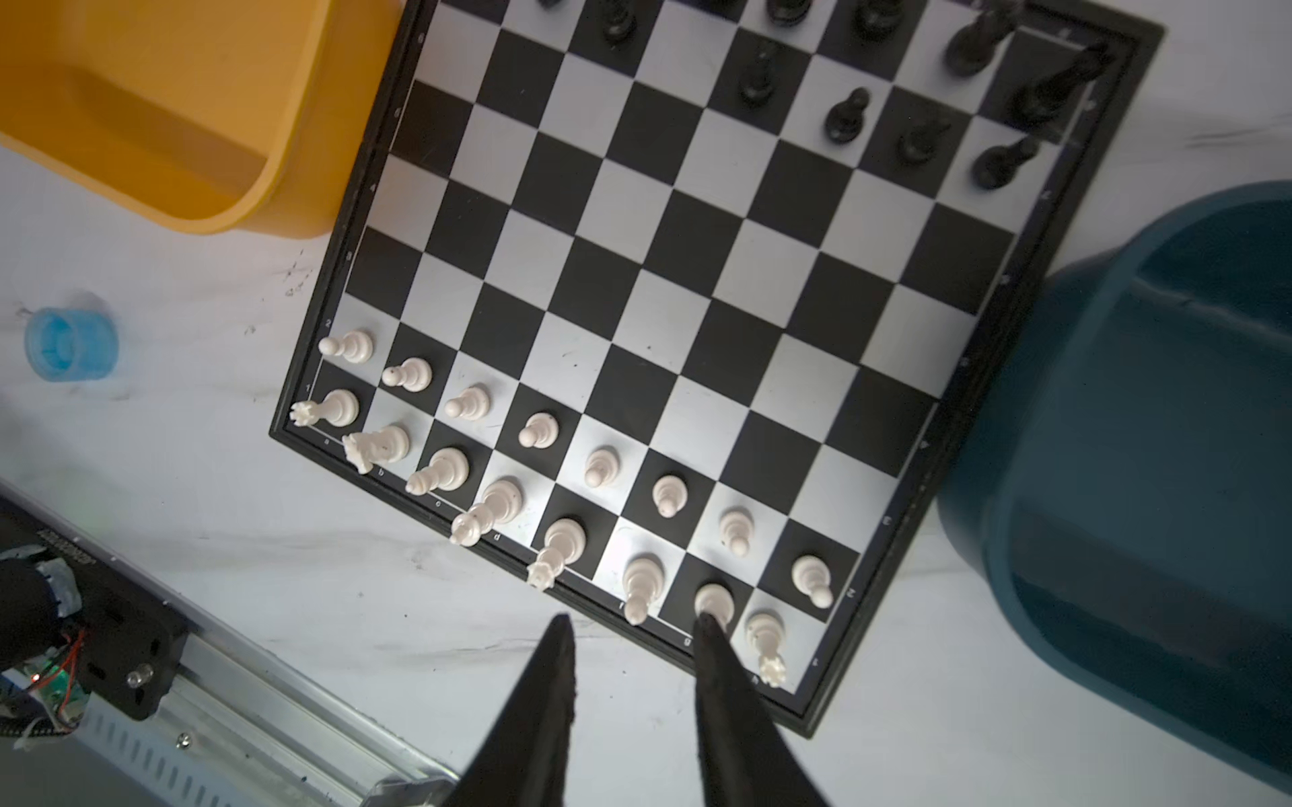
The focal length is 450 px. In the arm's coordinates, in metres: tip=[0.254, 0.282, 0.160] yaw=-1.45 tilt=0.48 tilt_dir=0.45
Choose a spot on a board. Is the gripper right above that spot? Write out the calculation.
Board: pixel (751, 298)
Spot straight below the gripper: (662, 502)
Gap right in the picture ≈ 0.038 m
Gap up in the picture ≈ 0.084 m
Picture right, in the arm's axes = (cos(yaw), sin(yaw)) = (cos(-1.45), sin(-1.45)) = (0.121, -0.993)
Picture up, in the arm's axes = (-sin(yaw), cos(yaw)) = (0.993, 0.121)
Move = gap right · picture right + gap up · picture up = 0.038 · (0.121, -0.993) + 0.084 · (0.993, 0.121) = (0.088, -0.028) m
Goal = tip + move = (0.254, 0.282) + (0.088, -0.028) = (0.342, 0.254) m
Distance to move = √(0.088² + (-0.028)²) = 0.092 m
Lined up (within 0.02 m)? 0.092 ≥ 0.02, so no
